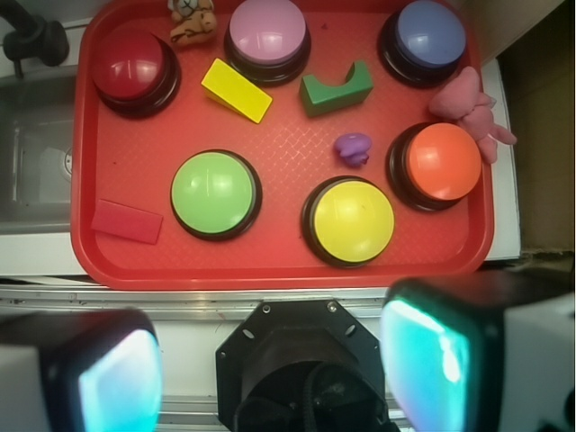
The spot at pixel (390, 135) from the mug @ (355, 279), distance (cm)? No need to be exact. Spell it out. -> not found
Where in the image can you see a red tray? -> (271, 265)
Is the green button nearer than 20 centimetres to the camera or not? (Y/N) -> N
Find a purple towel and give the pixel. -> not in frame
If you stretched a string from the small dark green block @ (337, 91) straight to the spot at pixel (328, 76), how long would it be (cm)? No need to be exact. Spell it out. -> five centimetres
